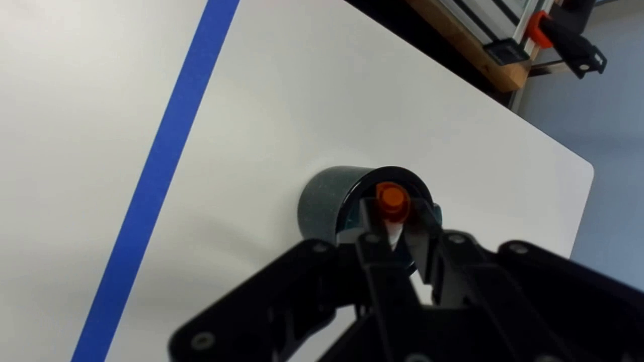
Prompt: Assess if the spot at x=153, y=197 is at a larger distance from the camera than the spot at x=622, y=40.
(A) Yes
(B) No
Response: (B) No

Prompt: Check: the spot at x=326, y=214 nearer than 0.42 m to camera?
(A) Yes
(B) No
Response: (A) Yes

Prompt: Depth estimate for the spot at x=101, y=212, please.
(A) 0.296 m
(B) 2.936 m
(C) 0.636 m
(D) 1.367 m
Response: (A) 0.296 m

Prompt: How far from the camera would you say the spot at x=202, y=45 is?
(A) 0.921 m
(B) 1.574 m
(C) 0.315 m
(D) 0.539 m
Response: (C) 0.315 m

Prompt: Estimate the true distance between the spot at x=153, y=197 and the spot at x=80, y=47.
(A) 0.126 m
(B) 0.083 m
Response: (A) 0.126 m

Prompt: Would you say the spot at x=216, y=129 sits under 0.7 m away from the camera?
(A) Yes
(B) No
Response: (A) Yes

